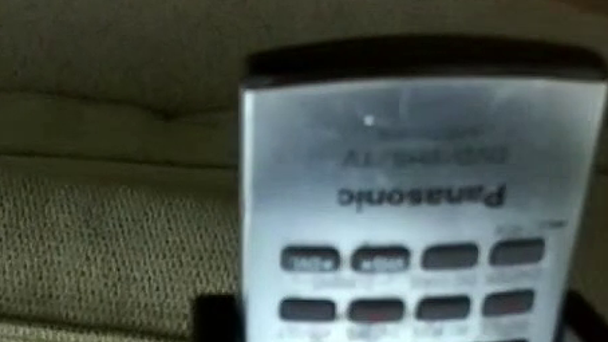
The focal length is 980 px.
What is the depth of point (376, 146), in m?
0.138
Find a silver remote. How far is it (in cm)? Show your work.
Pixel: (417, 138)
Edge pixels: (243, 303), (560, 303)
Size in pixels = 560 − 243 = 317 px
Real size ≈ 4.9 cm
Distance from the camera = focal length × real size ÷ size in pixels = 980 × 4.9 ÷ 317 = 15.1 cm
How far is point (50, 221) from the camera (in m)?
0.402
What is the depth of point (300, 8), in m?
0.774
